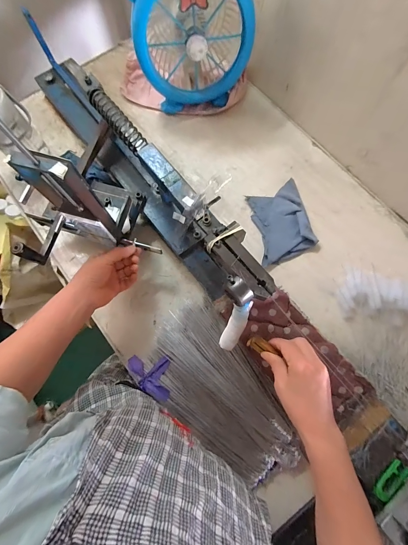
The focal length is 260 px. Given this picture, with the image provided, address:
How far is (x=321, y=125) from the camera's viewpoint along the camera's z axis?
568 mm

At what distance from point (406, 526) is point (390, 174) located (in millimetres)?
542

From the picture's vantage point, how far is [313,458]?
0.974ft

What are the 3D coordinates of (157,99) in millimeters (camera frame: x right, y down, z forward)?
(-116, -431, 648)

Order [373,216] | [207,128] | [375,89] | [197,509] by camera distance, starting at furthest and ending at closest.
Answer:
[207,128], [373,216], [375,89], [197,509]

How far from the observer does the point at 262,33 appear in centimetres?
54.5

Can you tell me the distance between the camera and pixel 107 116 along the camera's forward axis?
41.9cm

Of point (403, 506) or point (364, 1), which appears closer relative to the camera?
point (403, 506)

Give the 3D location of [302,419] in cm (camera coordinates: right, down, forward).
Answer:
(11.7, 17.4, 30.8)

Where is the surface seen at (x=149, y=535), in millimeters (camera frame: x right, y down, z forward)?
(-39, 190, 188)

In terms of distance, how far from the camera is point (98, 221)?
0.368m

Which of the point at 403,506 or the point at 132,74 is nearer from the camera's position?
the point at 403,506

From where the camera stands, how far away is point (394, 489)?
14.54 inches

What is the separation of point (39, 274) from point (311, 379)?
62.4cm

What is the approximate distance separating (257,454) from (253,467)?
0.022m

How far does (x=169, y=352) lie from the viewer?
1.483 feet

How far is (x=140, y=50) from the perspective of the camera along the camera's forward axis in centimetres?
49.0

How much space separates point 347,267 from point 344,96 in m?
0.327

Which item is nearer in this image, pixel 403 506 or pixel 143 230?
pixel 403 506

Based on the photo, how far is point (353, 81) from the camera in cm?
46.9

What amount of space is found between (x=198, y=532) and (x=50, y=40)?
4.126 ft

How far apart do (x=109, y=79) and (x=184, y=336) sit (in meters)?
0.663

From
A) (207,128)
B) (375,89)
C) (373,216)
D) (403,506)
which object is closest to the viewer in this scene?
(403,506)
